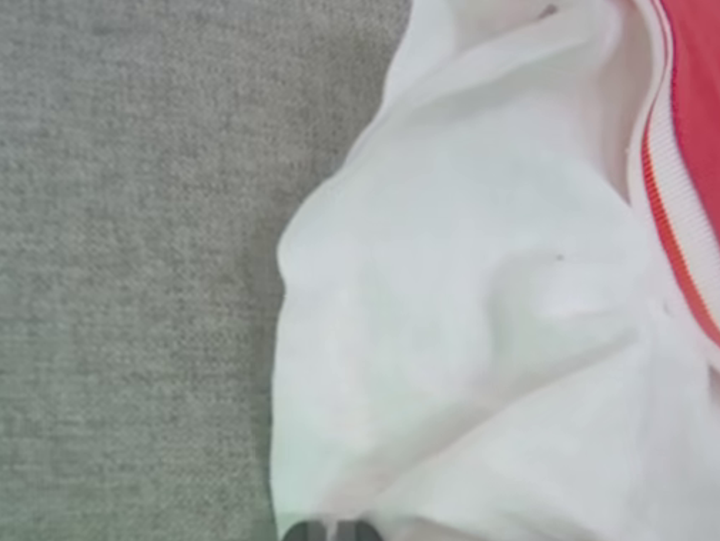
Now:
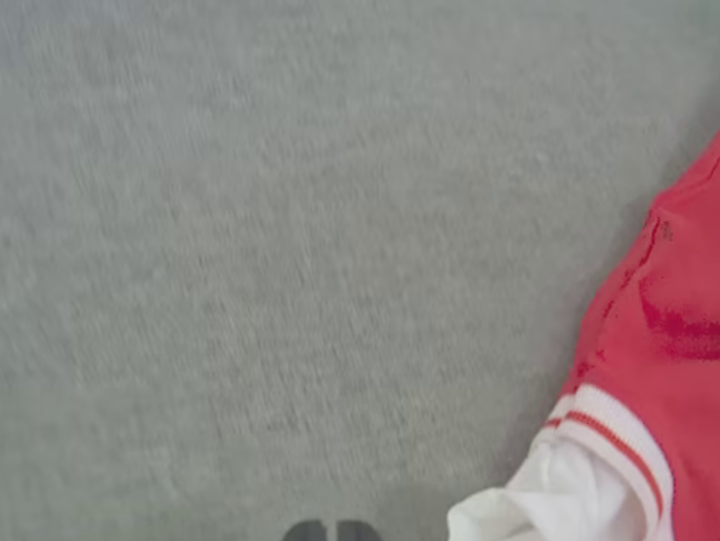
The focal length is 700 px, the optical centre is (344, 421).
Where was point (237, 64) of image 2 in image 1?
out of view
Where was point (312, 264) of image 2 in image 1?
out of view
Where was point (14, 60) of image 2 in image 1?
out of view
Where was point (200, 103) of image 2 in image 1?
out of view
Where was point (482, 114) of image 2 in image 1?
out of view
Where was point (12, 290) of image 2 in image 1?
out of view
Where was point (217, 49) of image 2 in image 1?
out of view
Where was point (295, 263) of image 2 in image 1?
out of view
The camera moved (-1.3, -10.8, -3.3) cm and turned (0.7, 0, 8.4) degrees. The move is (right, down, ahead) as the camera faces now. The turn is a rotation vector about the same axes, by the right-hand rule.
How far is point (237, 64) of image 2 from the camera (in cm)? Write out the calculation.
In image 1: out of view, so can't triangulate
Depth by eye ≈ 21.1 cm
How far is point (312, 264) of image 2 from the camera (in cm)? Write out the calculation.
In image 1: out of view, so can't triangulate
Depth by eye ≈ 18.7 cm
